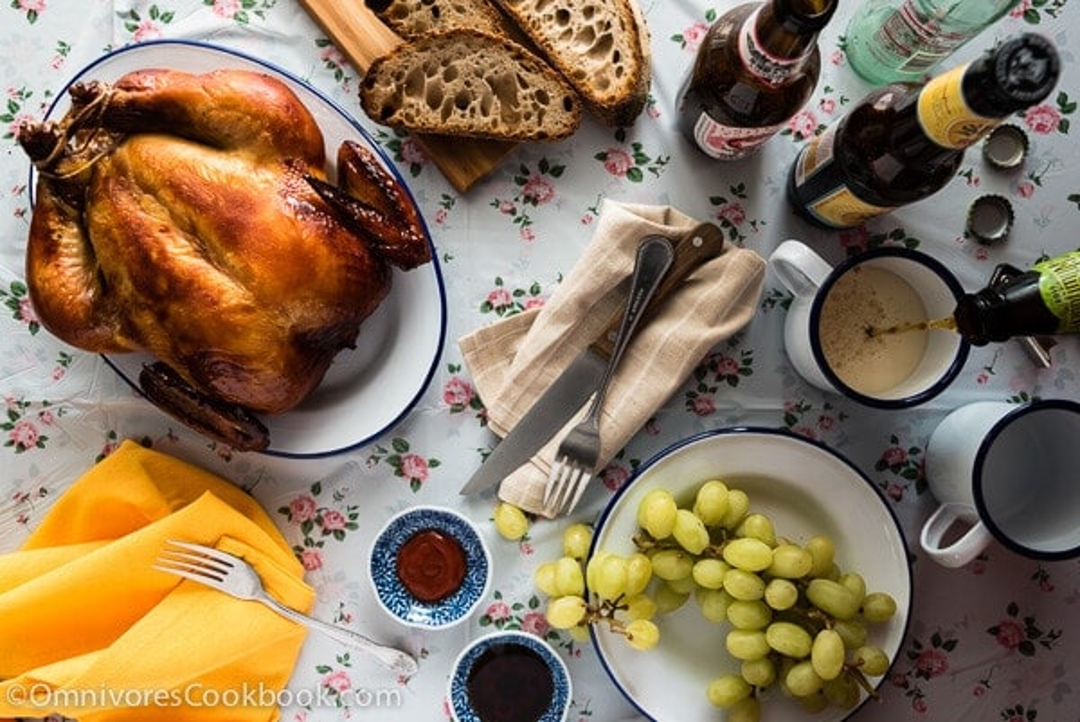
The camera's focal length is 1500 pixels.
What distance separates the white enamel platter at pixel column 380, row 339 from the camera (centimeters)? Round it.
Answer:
97 cm
